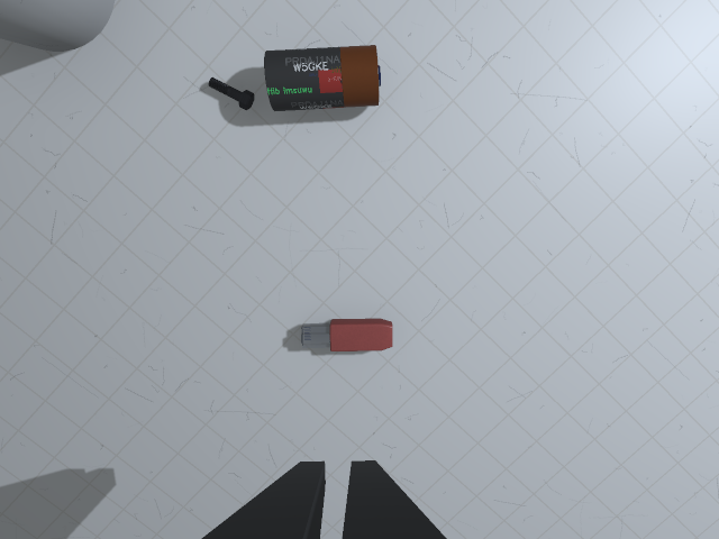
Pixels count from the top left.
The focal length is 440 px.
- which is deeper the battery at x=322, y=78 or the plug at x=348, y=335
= plug
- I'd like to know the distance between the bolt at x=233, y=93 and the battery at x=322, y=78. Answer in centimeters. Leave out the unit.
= 4.9
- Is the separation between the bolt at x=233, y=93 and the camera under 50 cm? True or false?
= True.
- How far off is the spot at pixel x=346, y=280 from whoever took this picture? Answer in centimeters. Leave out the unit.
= 23.4
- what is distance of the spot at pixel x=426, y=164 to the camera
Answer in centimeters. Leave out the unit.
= 22.3
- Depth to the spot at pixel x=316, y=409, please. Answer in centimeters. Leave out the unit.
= 24.7
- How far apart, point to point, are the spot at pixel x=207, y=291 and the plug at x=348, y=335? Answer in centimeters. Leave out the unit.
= 7.9
